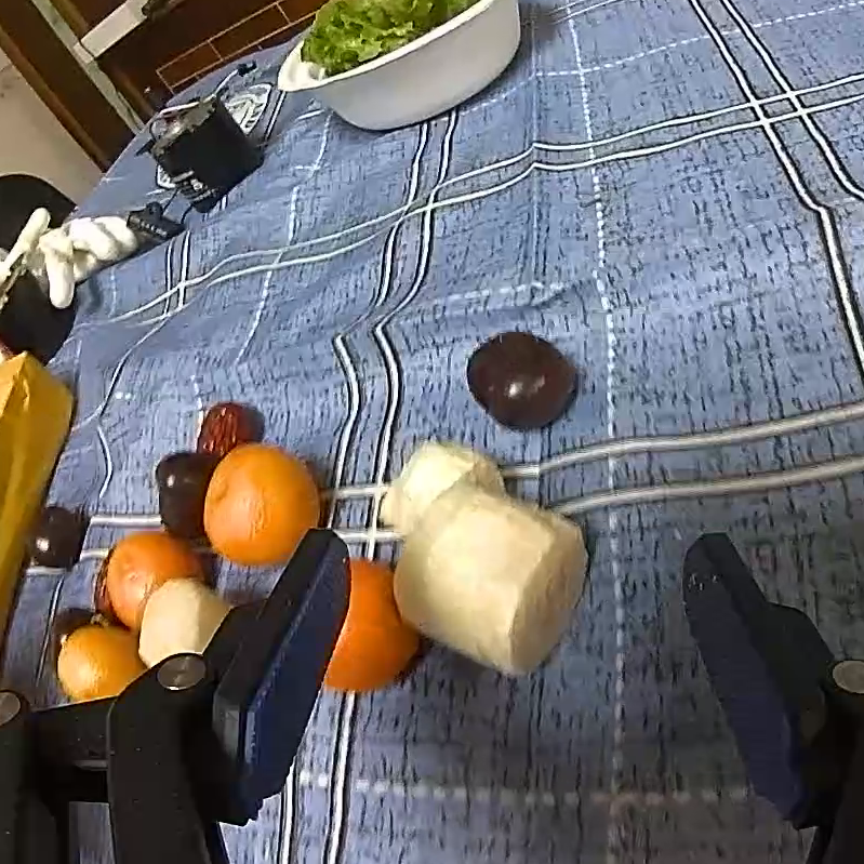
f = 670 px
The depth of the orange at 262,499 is 17 cm.
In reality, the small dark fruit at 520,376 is 3 cm wide.
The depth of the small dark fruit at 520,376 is 17 cm.
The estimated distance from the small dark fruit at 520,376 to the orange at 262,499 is 8 cm.
